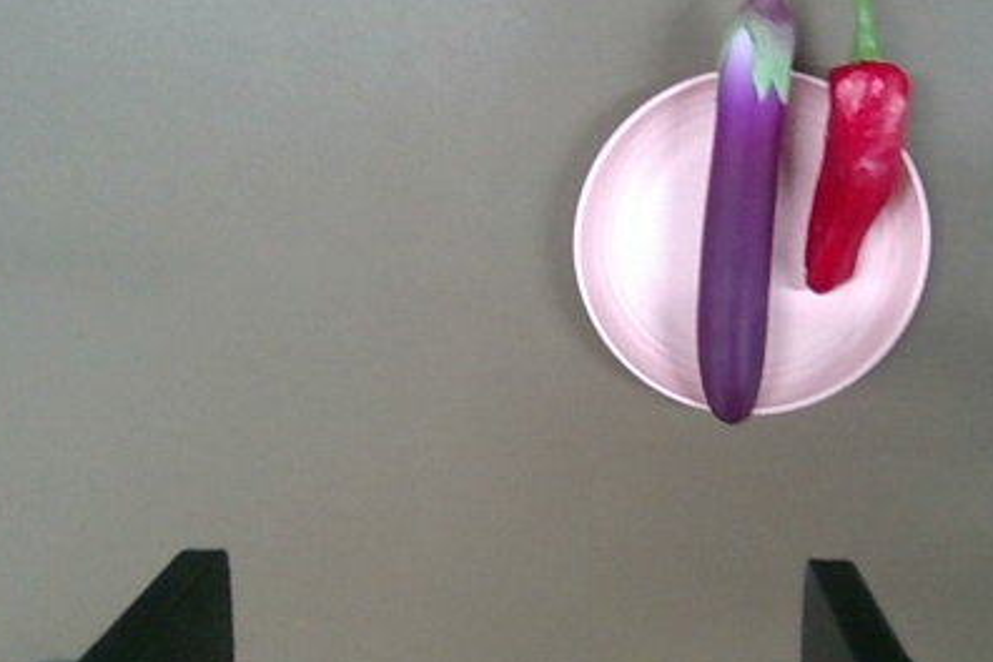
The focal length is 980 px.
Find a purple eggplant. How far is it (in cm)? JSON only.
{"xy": [758, 48], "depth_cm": 48.5}
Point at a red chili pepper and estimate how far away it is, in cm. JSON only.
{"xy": [868, 91], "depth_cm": 49.4}
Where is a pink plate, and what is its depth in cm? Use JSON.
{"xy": [635, 236], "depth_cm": 56.6}
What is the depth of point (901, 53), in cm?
55.0
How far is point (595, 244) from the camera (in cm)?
56.0
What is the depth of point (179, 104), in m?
0.579
